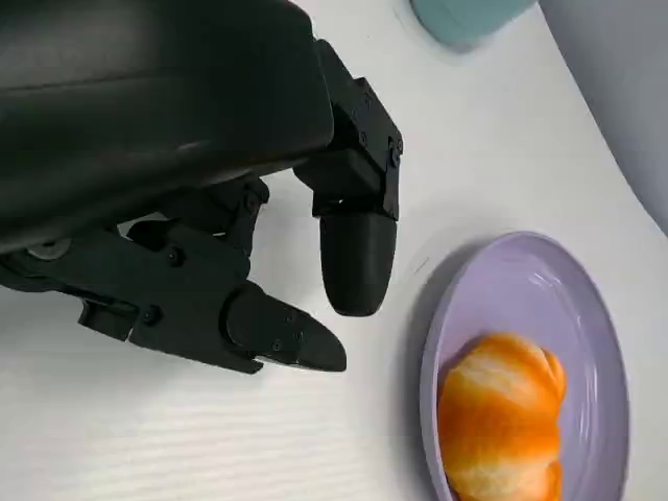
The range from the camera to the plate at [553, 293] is thirty centimetres.
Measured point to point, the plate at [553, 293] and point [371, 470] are nineteen centimetres apart.
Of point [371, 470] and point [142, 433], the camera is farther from point [371, 470].
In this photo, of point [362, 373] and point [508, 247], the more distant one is point [508, 247].
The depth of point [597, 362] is thirty-one centimetres.
